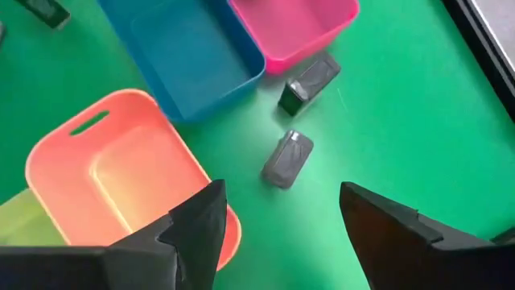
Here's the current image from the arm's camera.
Q1. Please state the horizontal and vertical adjustment that aligns the gripper's axis with the blue tray near (199, 59). Round it.
A1. 9 cm to the left; 4 cm up

Q2. How far is the pink tray near (294, 26) beyond where the jaws currently end, along the gripper axis? Round it.
A2. about 30 cm

Q3. Would the gripper have to move left or right to meet the pink tray near (294, 26)?
A3. right

Q4. How far to go forward till I'm level with the blue tray near (199, 59)? Round it.
A4. about 27 cm

